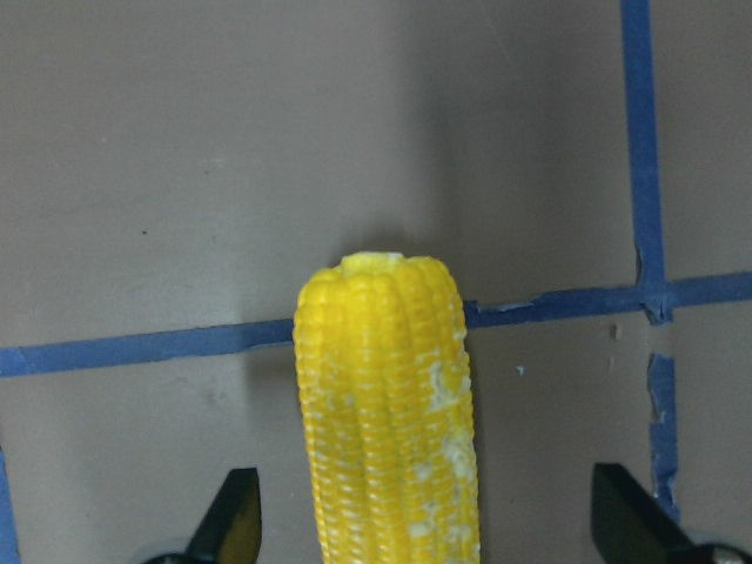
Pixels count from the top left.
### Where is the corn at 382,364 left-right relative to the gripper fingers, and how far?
Left: 11 millimetres.

